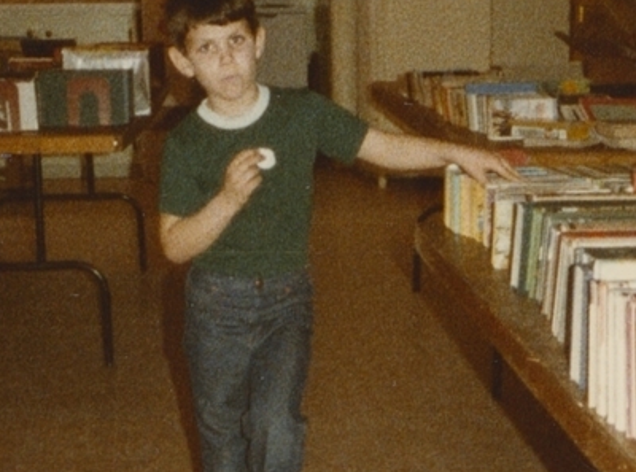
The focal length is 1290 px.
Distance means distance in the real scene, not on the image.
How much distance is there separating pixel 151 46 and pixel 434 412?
2.95 metres

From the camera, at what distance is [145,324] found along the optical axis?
4.41 m

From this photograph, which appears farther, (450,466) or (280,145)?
(450,466)

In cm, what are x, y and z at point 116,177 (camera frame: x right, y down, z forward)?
(-118, -35, 771)

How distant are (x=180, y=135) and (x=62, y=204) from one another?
184 inches

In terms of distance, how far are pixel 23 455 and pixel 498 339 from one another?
1.57 meters

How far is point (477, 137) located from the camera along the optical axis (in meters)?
3.78

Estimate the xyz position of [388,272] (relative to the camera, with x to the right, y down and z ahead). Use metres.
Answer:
(0.28, 0.14, 5.11)

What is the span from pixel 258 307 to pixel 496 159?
535 mm

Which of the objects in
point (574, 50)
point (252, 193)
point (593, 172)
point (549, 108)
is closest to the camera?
point (252, 193)

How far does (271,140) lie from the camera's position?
2190 millimetres

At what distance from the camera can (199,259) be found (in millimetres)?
2246

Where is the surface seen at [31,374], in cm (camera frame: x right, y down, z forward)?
(-85, 41, 392)

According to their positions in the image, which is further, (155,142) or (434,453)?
(155,142)

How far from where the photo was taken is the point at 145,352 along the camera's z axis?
411 centimetres

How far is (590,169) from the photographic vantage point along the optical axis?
9.04 ft

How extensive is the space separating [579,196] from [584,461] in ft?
3.50

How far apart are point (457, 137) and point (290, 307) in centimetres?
168

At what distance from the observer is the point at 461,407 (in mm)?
3527

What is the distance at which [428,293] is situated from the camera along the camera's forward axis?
4.77m

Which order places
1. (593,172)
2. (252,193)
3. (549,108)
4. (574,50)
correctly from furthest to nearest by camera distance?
(574,50) > (549,108) > (593,172) > (252,193)

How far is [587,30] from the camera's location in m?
5.90

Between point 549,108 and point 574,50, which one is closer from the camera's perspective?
point 549,108
